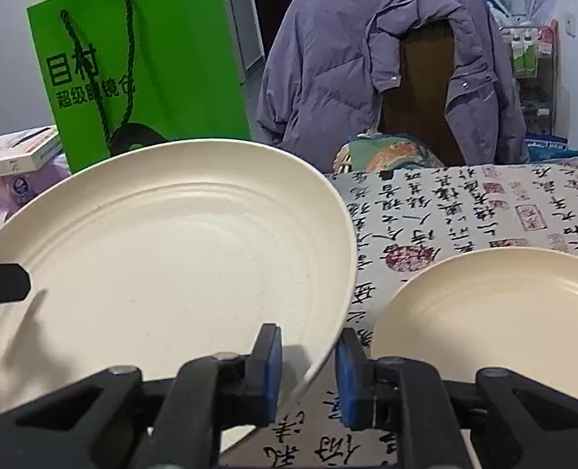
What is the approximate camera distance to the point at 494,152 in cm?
102.2

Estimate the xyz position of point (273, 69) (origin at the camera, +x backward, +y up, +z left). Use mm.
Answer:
(-1077, 387, 37)

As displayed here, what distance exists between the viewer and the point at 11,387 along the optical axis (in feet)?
0.555

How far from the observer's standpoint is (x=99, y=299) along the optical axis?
0.202 metres

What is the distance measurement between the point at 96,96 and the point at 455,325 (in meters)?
0.371

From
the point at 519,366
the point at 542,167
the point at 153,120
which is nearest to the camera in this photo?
the point at 519,366

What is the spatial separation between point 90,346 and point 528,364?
0.864 feet

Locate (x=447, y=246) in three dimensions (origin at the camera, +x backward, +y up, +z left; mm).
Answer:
(-410, -11, -141)

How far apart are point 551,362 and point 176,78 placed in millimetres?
372

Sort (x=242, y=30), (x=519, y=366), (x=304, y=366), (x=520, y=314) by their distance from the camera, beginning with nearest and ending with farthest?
(x=304, y=366), (x=519, y=366), (x=520, y=314), (x=242, y=30)

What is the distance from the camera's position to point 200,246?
0.696 feet

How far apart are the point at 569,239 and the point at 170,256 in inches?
13.88

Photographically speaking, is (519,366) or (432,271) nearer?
(519,366)

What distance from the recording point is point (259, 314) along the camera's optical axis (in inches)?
6.95

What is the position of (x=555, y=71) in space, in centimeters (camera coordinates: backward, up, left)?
(-165.3, 66.7, -109.0)

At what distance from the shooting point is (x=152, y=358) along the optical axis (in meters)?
0.174

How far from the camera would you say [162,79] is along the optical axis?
397mm

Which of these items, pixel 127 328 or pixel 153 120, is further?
pixel 153 120

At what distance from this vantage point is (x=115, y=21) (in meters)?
0.374

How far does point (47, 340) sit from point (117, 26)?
0.986ft

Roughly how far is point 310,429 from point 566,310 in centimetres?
20.3

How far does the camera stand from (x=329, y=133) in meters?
1.049

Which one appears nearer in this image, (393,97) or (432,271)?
(432,271)
